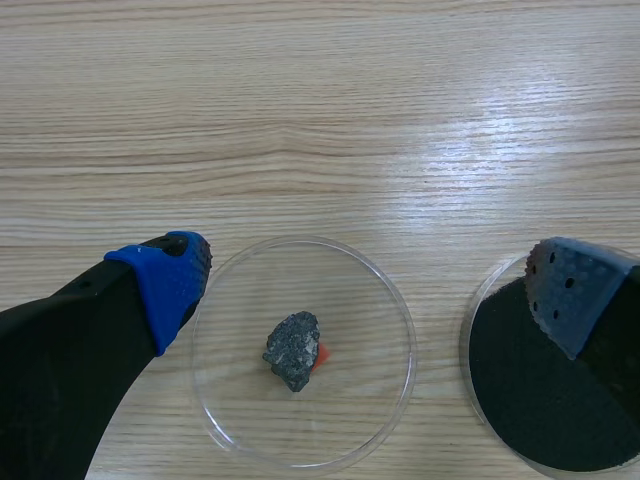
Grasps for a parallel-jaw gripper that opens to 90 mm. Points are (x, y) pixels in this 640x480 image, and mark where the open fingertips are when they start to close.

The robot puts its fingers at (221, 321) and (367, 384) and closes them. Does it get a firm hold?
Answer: Yes

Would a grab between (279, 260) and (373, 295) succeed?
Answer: No

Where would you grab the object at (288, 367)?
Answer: [[249, 326], [342, 368]]

